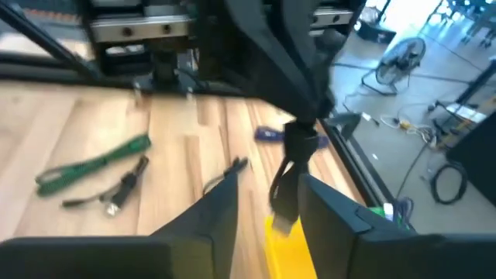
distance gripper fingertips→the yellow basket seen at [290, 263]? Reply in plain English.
The straight-line distance between the gripper tips and the yellow basket is 28.6 centimeters.
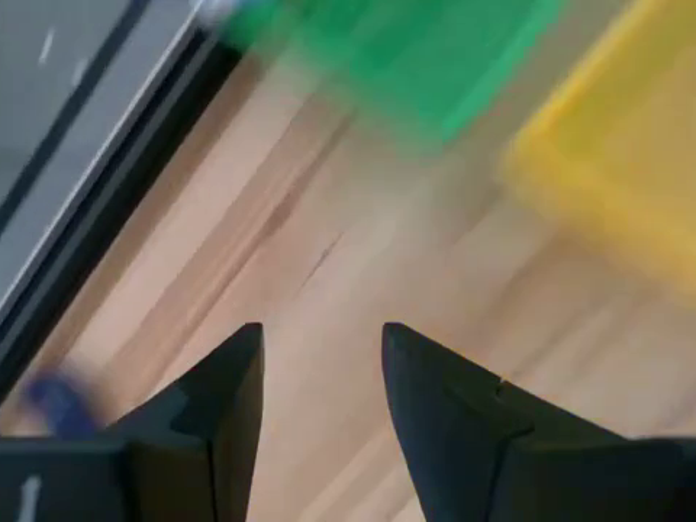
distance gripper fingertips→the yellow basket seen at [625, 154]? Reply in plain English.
The straight-line distance between the gripper tips and the yellow basket seen at [625, 154] is 13.1 centimeters.
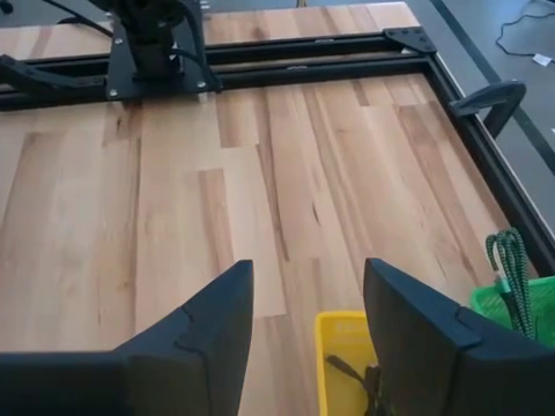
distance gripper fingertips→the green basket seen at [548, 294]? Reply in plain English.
The straight-line distance between the gripper tips and the green basket seen at [548, 294] is 29.4 centimeters.
